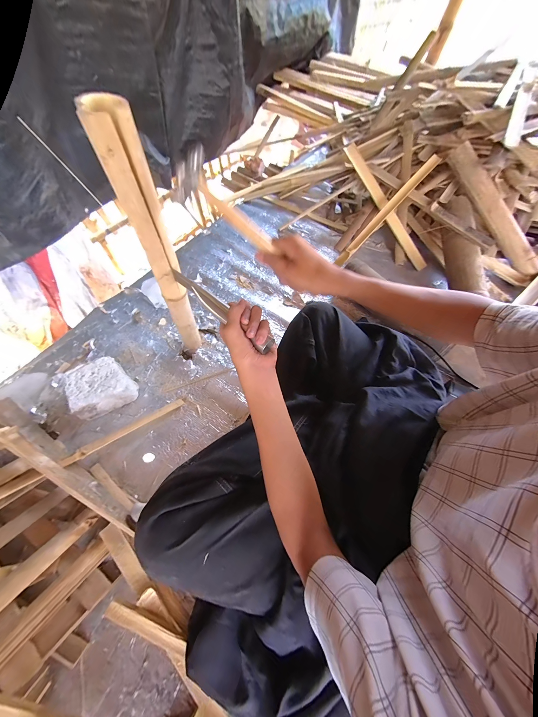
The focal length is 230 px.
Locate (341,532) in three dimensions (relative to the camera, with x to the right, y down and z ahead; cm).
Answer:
(10.9, 26.1, 35.1)

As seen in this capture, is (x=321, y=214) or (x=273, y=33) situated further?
(x=273, y=33)

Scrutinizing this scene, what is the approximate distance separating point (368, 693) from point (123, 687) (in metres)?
0.479

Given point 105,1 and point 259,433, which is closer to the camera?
point 259,433

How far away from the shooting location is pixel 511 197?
81.7 cm

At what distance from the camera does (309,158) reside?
1.274 metres

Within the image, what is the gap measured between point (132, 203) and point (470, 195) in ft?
3.404

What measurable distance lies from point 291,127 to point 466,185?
144.9cm

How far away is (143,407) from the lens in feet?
2.000

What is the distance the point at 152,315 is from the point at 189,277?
18.9 cm

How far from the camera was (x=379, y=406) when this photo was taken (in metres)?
0.439

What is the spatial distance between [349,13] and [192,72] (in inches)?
45.61

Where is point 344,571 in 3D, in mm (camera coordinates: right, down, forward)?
(87, 245, 270)

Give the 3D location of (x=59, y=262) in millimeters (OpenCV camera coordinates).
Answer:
(-867, -398, 970)

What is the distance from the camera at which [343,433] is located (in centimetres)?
43.2

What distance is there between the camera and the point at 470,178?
0.758 meters

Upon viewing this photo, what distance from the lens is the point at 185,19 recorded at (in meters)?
0.854

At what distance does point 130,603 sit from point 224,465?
0.915 ft

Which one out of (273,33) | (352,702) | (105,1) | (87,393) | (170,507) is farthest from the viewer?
(273,33)

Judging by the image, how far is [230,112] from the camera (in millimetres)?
1112

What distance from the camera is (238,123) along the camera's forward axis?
1217 mm

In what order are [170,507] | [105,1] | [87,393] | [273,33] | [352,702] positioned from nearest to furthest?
[352,702]
[170,507]
[87,393]
[105,1]
[273,33]
